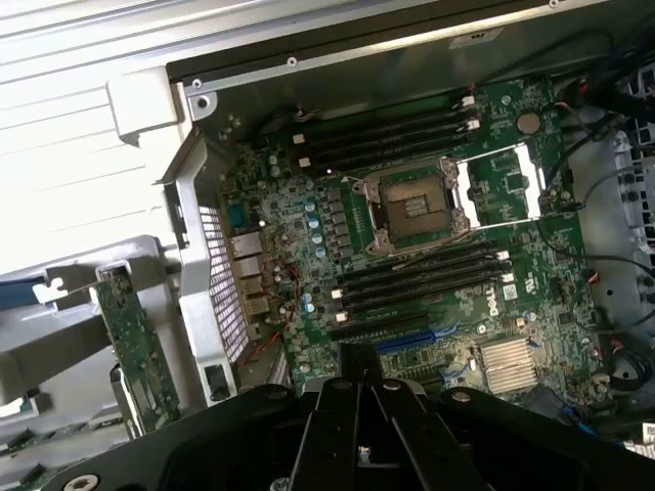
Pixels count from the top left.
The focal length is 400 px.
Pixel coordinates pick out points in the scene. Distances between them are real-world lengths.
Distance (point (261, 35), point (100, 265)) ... 26.0 centimetres.
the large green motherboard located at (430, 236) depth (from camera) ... 35.5 centimetres.
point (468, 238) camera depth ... 35.5 centimetres.
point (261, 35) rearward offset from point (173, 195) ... 14.5 centimetres.
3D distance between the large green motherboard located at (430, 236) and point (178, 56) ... 28.2 centimetres.
